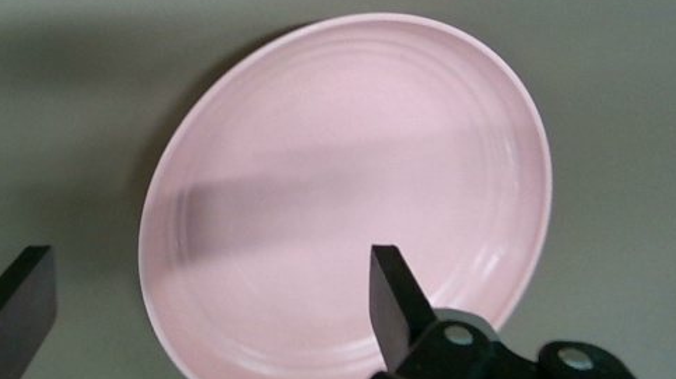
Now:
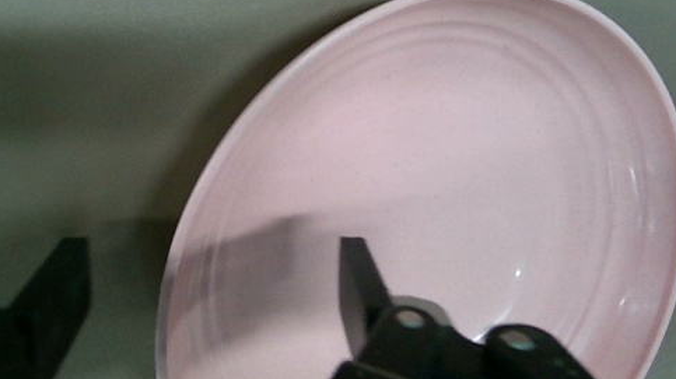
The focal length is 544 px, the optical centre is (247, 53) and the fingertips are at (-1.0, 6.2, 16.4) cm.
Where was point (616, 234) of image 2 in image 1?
[501, 195]
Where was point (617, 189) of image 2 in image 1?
[500, 160]
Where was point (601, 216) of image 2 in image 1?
[489, 179]
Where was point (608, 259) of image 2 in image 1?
[496, 211]
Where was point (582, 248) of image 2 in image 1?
[477, 203]
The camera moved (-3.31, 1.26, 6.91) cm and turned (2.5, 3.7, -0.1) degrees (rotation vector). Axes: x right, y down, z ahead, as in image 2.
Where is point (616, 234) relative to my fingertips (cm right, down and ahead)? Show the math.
Match in image 1: (501, 195)
Lens distortion: small
Without the rotation = (501, 195) rotated by (-2.5, -3.7, 0.1) degrees = (462, 217)
Parallax in x = 462 - 616 = -154 px
Pixels from centre = 462 - 247 = 215 px
Depth = (focal length * move right - pixels from centre * move ahead) / parallax = (544 * (-3.31) - 215 * 6.91) / (-154) = (-1800.64 - 1485.65) / (-154) = -3286.29 / (-154) = 21.3 cm
Right of the camera ~ 14.6 cm
Down from the camera ~ 7.2 cm
Offset = (right, down, depth) - fingertips = (14.6, 7.2, 21.3) - (-1.0, 6.2, 16.4) = (15.6, 1.0, 4.9) cm
Would the fingertips close on that exact spot? no
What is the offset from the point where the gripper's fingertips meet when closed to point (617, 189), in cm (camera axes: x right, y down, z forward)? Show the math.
Match in image 1: (500, 160)
Lens distortion: small
Without the rotation = (500, 160) rotated by (-2.5, -3.7, 0.1) degrees = (460, 182)
Parallax in x = 460 - 617 = -157 px
Pixels from centre = 460 - 247 = 213 px
Depth = (focal length * move right - pixels from centre * move ahead) / parallax = (544 * (-3.31) - 213 * 6.91) / (-157) = (-1800.64 - 1471.83) / (-157) = -3272.47 / (-157) = 20.8 cm
Right of the camera ~ 14.3 cm
Down from the camera ~ 5.3 cm
Offset = (right, down, depth) - fingertips = (14.3, 5.3, 20.8) - (-1.0, 6.2, 16.4) = (15.3, -0.9, 4.4) cm
Would the fingertips close on that exact spot? no
